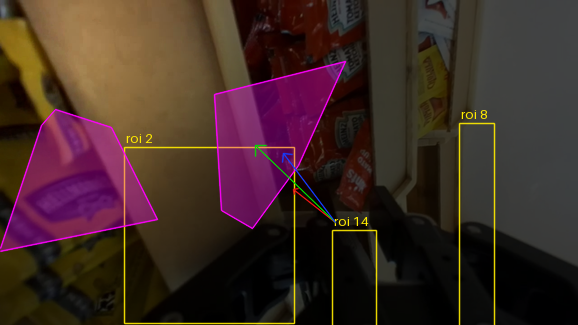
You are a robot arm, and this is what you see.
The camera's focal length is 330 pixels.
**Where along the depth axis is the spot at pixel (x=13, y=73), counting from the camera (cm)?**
6.8

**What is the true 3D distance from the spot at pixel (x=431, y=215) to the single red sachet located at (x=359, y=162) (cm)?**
22.6

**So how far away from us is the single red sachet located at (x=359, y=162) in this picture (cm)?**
18.2

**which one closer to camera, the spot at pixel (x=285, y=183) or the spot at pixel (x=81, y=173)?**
spot at pixel (x=81, y=173)

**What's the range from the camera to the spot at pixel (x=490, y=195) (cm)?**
33.9

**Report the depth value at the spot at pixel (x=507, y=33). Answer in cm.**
26.8

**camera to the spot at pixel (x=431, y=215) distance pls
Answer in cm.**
36.7

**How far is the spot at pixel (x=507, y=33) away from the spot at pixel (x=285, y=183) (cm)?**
21.8

